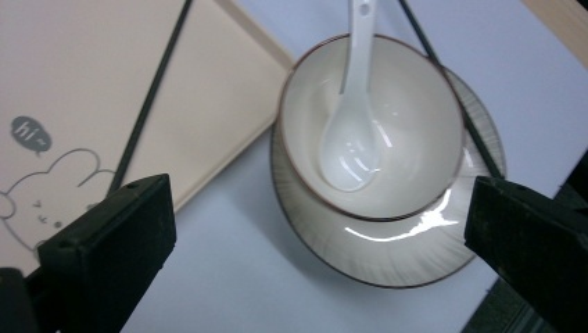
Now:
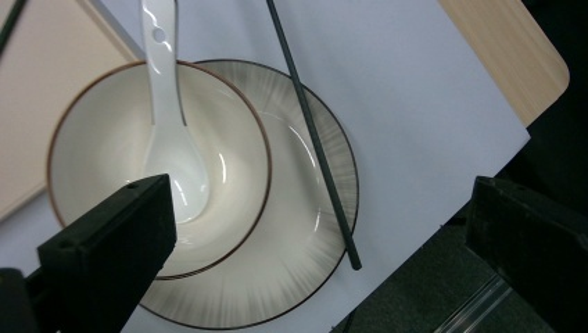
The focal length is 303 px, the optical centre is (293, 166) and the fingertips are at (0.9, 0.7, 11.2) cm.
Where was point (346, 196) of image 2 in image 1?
[493, 155]
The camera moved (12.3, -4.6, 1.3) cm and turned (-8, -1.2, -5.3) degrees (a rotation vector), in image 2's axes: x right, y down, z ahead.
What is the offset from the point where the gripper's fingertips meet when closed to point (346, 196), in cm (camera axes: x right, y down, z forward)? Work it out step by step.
In image 1: (493, 155)
Lens distortion: small
Corrected for the turn = (493, 155) rotated by (8, 1.2, 5.3) degrees = (507, 131)
Parallax in x = 507 - 346 = 161 px
Pixels from centre = 507 - 293 = 214 px
Depth = (focal length × move right - pixels from centre × move ahead) / parallax = (303 × 12.3 - 214 × 1.3) / 161 = (3726.9 - 278.2) / 161 = 3448.7 / 161 = 21.4 cm
Right of the camera = (x - centre x) × depth / focal length = (346 - 293) × 21.4 / 303 = 3.7 cm
Down from the camera = (y - centre y) × depth / focal length = (196 - 166) × 21.4 / 303 = 2.1 cm
Offset = (right, down, depth) - fingertips = (3.7, 2.1, 21.4) - (0.9, 0.7, 11.2) = (2.8, 1.4, 10.2) cm
Is that point where the fingertips would close? no
